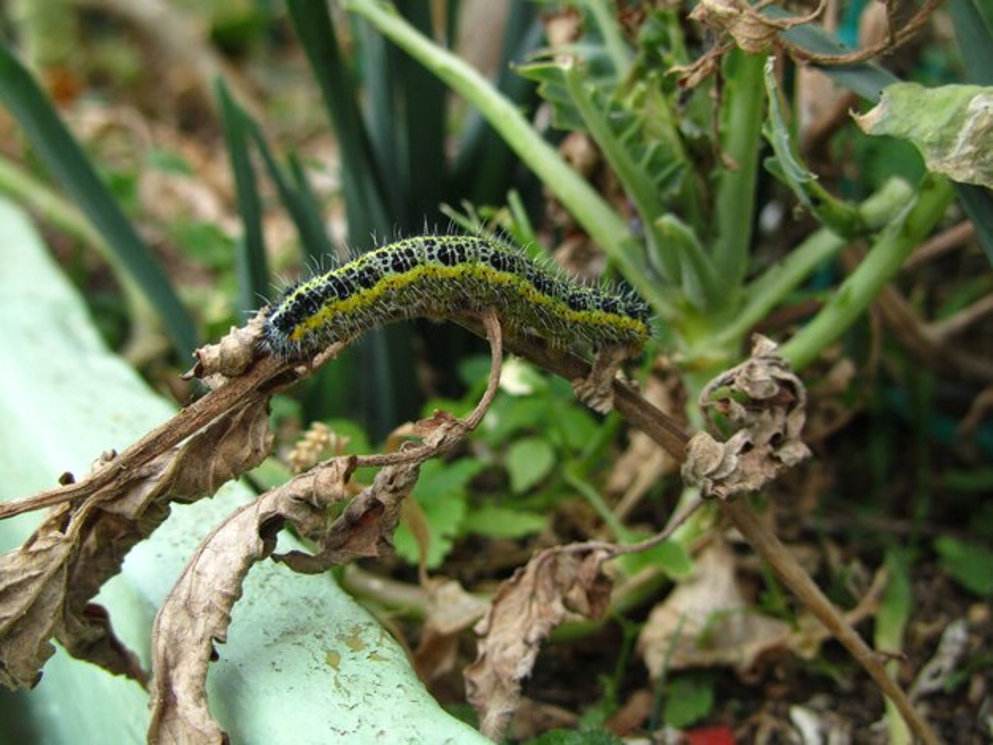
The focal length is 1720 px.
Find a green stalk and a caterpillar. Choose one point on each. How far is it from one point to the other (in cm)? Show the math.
Green stalk: at (743, 170), depth: about 20.9 cm
Caterpillar: at (451, 297), depth: about 18.4 cm
Gap in the image plane: about 3.9 cm
Depth gap = 20.9 - 18.4 = 2.5 cm
Total distance = sqrt(gap in the image plane^2 + depth gap^2) = sqrt(3.9^2 + 2.5^2) = 4.6 cm
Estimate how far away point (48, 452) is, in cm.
21.6
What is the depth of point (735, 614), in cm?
22.3
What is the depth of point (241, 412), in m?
0.18
